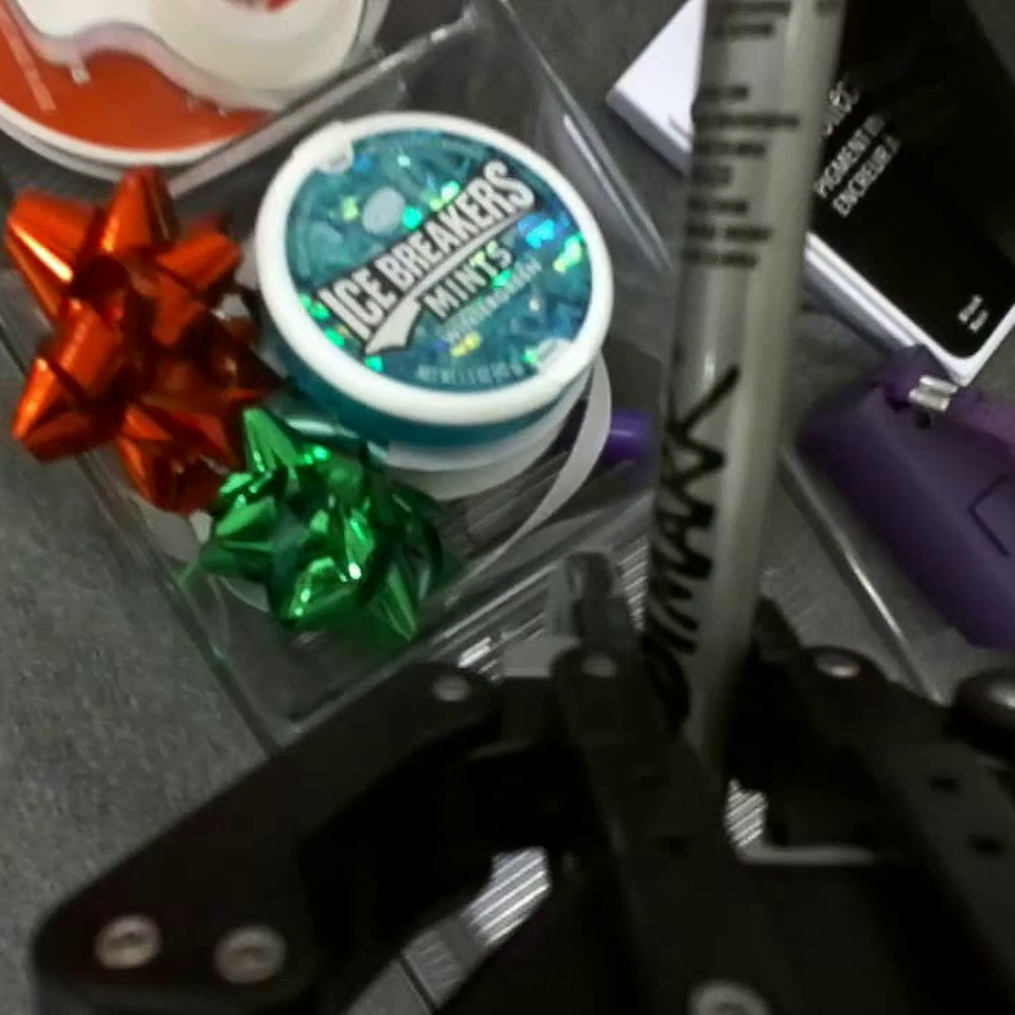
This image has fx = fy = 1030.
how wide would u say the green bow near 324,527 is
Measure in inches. 1.6
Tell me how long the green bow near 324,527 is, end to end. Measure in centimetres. 5.6
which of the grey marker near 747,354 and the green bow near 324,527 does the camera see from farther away green bow
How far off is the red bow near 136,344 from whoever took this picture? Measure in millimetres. 198
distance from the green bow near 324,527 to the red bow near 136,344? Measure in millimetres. 52
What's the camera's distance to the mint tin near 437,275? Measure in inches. 8.7
